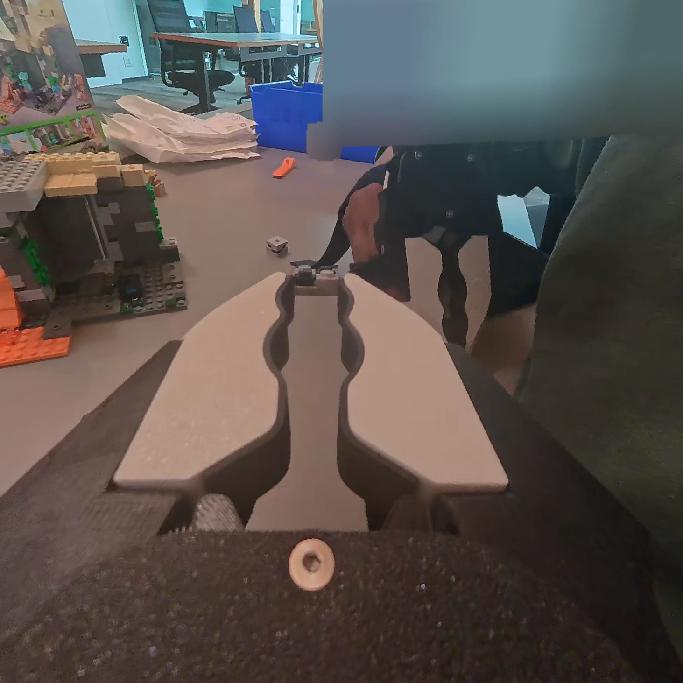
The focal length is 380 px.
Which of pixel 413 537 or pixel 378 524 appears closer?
pixel 413 537

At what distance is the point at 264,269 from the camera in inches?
13.87

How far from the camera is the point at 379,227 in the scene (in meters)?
0.235

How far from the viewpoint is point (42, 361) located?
0.791ft

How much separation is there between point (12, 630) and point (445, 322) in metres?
0.258

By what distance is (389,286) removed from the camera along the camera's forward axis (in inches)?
9.81

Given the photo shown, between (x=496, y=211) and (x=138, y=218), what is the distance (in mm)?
290

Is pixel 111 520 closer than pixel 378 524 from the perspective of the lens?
Yes

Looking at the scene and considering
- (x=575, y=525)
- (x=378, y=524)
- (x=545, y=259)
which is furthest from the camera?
(x=545, y=259)

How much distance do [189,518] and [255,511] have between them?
0.137m

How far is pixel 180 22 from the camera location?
10.128 feet

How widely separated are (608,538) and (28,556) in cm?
8.4

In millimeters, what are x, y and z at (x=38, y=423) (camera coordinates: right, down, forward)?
(-174, 45, 209)

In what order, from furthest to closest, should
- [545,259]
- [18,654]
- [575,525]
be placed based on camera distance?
[545,259]
[575,525]
[18,654]

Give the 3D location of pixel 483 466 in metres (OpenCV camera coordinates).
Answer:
(0.024, 0.021, 0.070)

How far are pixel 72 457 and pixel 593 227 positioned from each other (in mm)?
272

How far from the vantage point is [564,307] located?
0.259 metres

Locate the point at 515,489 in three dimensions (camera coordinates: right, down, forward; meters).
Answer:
(0.028, 0.024, 0.067)

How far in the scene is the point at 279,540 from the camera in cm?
5.4

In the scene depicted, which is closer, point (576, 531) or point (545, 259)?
point (576, 531)

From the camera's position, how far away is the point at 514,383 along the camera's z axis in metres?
0.276

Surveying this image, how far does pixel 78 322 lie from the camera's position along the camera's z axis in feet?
0.891

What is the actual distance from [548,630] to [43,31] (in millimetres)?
739
